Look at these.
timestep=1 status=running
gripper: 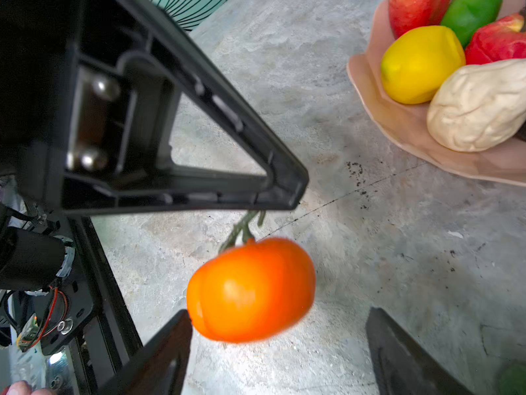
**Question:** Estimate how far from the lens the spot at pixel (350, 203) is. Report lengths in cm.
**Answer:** 22.9 cm

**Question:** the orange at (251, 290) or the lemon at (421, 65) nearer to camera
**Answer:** The orange

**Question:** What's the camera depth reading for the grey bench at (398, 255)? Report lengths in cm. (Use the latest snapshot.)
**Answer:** 19.6 cm

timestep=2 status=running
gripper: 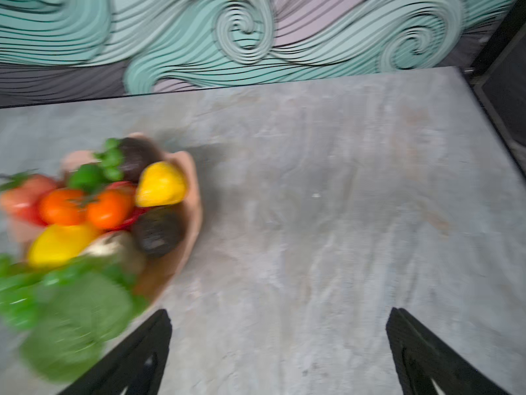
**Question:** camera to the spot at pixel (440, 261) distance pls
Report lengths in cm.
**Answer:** 28.0 cm

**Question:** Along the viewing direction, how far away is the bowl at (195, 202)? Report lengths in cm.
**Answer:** 30.5 cm

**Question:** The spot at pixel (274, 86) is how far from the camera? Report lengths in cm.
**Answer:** 45.6 cm

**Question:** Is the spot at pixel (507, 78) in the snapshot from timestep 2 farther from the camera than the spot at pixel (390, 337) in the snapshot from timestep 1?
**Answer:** Yes

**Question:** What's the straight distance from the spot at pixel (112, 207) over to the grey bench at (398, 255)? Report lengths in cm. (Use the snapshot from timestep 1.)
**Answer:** 21.6 cm

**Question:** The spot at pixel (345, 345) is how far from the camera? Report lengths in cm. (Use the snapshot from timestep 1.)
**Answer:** 18.4 cm

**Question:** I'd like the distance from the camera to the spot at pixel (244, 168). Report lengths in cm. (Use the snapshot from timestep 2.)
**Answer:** 38.0 cm

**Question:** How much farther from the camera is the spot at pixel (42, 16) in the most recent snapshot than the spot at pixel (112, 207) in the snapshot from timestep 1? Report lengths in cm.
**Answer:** 32.5 cm

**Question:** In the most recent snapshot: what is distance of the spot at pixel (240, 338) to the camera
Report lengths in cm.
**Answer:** 27.6 cm

